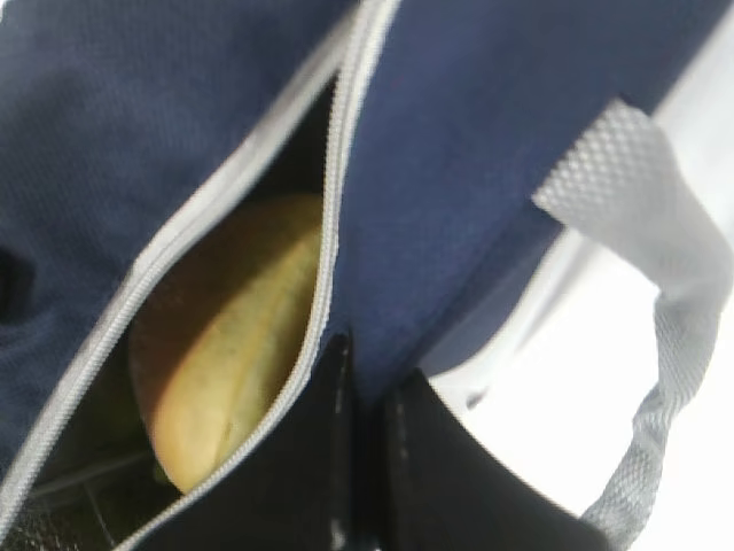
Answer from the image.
The photo places the spot at pixel 516,496 at a depth of 6.6 cm.
The 3D distance between the spot at pixel 473,479 and the spot at pixel 329,456 comes to 1.9 cm.
From where the picture was taken, the spot at pixel 673,497 is about 28.0 cm away.
Measured from the camera, the spot at pixel 266,517 is 6.1 cm away.
When the spot at pixel 346,441 and the spot at pixel 572,456 are compared by camera distance, the farther is the spot at pixel 572,456.
The direct distance between the spot at pixel 572,456 and the spot at pixel 673,497 works out to 5.1 cm.
The distance from the spot at pixel 266,517 to the spot at pixel 346,441 is 2.1 cm.
